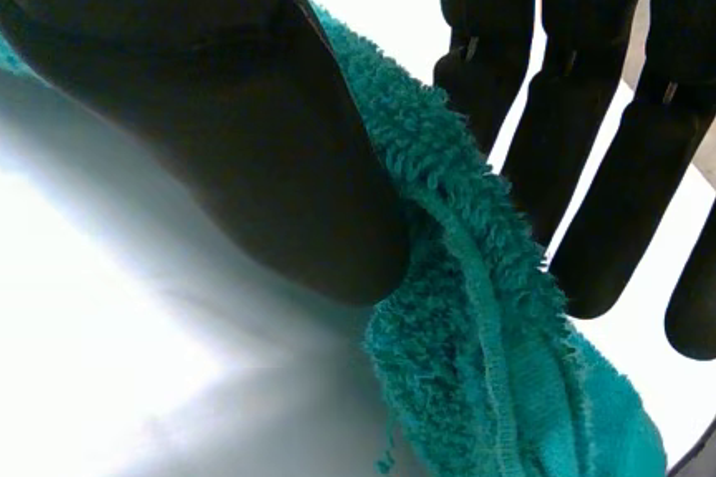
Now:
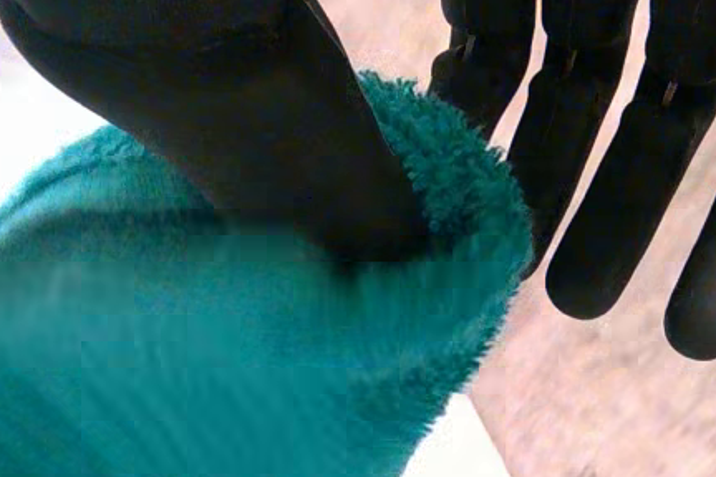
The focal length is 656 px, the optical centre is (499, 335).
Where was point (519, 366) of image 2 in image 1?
hidden
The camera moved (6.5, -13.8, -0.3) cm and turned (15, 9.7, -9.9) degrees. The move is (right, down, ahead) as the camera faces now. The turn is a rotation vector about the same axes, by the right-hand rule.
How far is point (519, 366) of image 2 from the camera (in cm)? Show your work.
Match in image 1: hidden, so can't triangulate
Estimated depth ≈ 67.0 cm
